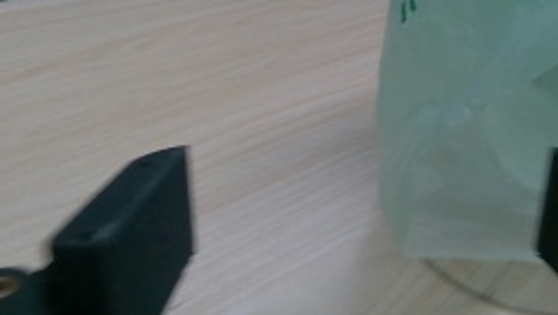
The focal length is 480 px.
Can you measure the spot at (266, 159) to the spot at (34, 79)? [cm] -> Estimated: 16.6 cm.
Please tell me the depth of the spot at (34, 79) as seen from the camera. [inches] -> Close to 13.0 in.
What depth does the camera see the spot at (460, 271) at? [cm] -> Approximately 23.9 cm.
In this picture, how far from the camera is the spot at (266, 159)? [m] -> Maybe 0.292 m.
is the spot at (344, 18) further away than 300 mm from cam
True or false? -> True.
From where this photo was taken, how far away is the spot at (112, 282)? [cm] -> The camera is 6.6 cm from the spot at (112, 282).
